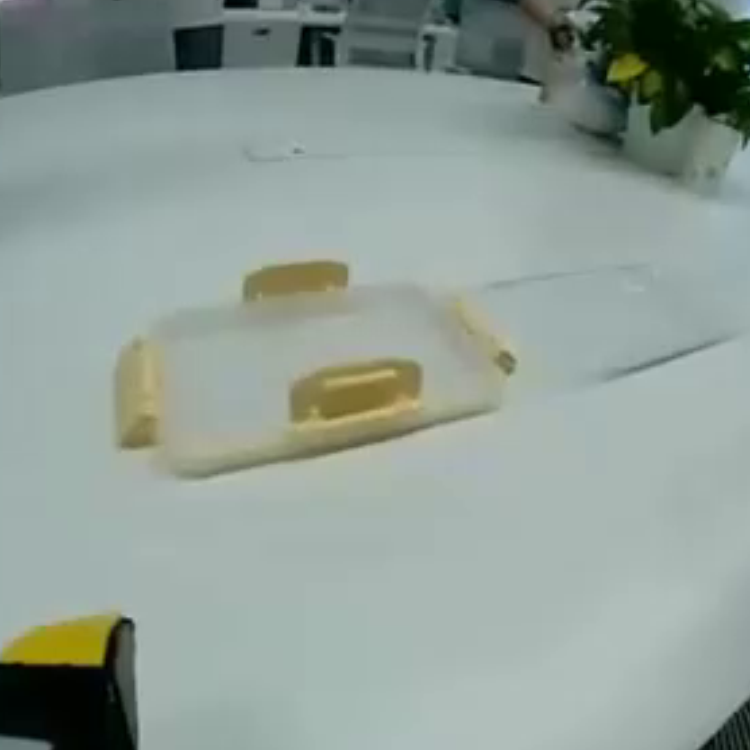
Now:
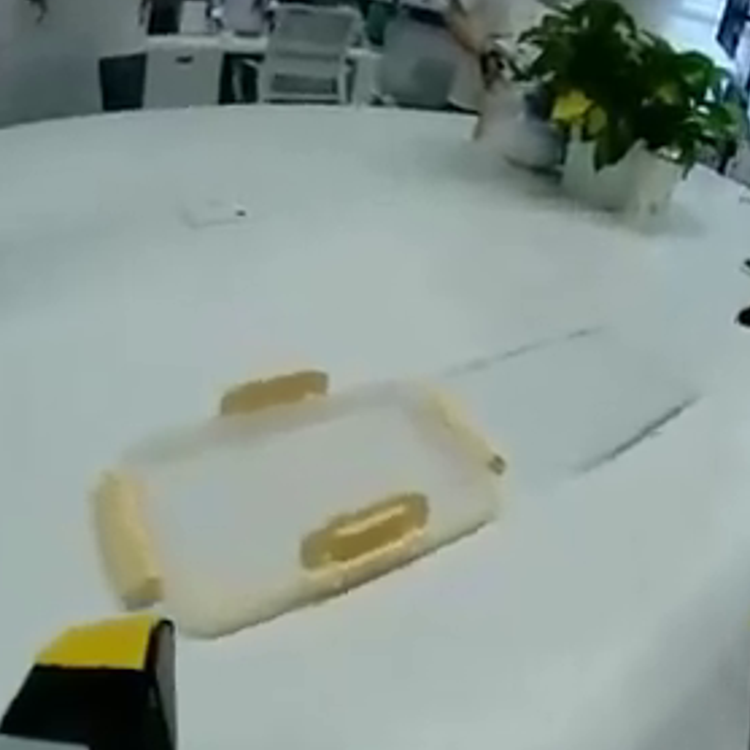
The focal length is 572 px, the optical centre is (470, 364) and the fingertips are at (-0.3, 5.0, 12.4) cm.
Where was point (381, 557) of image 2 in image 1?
[372, 421]
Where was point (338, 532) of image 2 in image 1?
[325, 384]
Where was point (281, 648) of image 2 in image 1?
[264, 493]
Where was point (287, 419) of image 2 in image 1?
[305, 308]
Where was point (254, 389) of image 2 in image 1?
[275, 273]
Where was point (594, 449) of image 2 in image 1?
[617, 362]
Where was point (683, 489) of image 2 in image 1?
[704, 414]
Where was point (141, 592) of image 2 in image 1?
[137, 428]
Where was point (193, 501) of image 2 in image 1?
[205, 368]
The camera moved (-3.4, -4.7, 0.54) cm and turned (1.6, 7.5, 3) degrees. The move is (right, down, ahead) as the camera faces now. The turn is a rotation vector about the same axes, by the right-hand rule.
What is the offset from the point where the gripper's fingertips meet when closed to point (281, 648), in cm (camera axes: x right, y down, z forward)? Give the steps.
In image 1: (264, 493)
Lens distortion: too large to triangulate
Estimated depth ≈ 19.4 cm
Right of the camera ≈ -7.3 cm
Down from the camera ≈ 11.0 cm
From the fingertips = (right, down, depth) - fingertips = (-7.3, 11.0, 19.4) - (-0.3, 5.0, 12.4) = (-7.0, 6.0, 7.0) cm
Would closing now pinch that exact spot? no
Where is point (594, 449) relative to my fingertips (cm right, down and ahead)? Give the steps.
In image 1: (617, 362)
Lens distortion: small
Without the rotation = (617, 362) rotated by (-1.6, -7.5, -3) degrees = (540, 372)
Disparity in y = 372 - 449 = -77 px
Pixels from centre = 372 - 364 = 8 px
Depth = (focal length × move down - pixels from centre × move ahead) / disparity = (572 × (-4.7) - 8 × 0.54) / (-77) = (-2688.4 - 4.32) / (-77) = -2692.72 / (-77) = 35.0 cm
Right of the camera ≈ 7.8 cm
Down from the camera ≈ 5.3 cm
From the fingertips = (right, down, depth) - fingertips = (7.8, 5.3, 35.0) - (-0.3, 5.0, 12.4) = (8.1, 0.3, 22.6) cm
Would closing now pinch that exact spot? no
